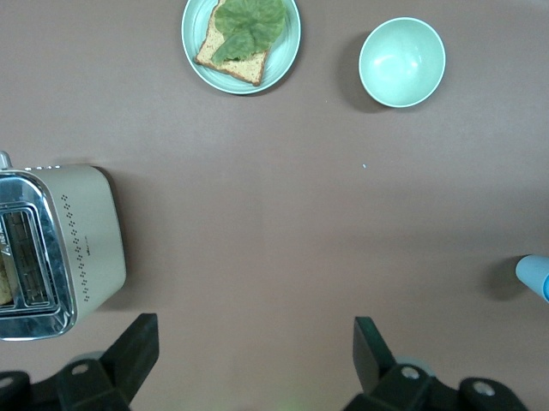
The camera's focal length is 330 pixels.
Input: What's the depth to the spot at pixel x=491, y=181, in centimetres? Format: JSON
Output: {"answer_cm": 59.8}
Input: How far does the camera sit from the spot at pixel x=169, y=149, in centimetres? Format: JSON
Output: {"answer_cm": 60.7}
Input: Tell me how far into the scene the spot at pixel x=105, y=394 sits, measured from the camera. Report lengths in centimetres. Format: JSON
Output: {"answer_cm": 8.8}
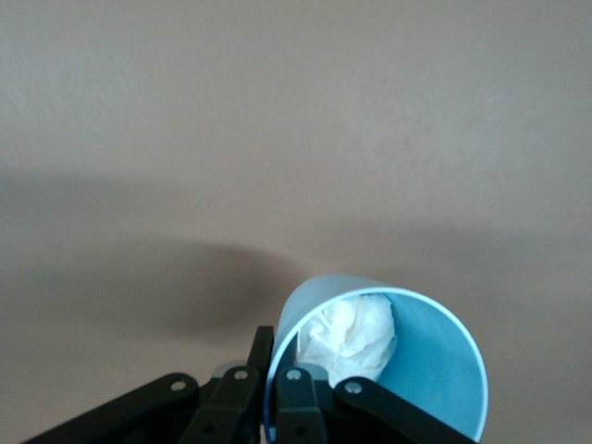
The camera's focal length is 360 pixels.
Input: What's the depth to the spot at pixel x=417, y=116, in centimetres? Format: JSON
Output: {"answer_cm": 25.6}
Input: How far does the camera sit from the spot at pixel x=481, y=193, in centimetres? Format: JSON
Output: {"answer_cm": 27.0}
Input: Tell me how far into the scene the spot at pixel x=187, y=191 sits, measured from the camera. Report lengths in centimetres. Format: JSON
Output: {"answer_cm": 24.7}
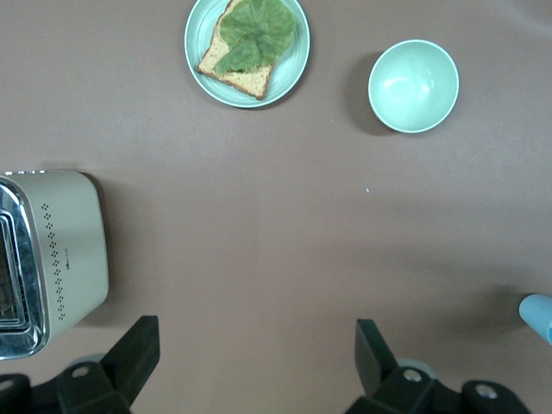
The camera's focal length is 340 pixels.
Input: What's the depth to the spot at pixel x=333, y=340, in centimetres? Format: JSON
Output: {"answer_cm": 61.8}
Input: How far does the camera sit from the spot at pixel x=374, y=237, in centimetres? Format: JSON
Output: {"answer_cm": 58.8}
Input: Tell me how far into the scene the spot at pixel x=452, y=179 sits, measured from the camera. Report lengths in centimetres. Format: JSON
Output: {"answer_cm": 56.9}
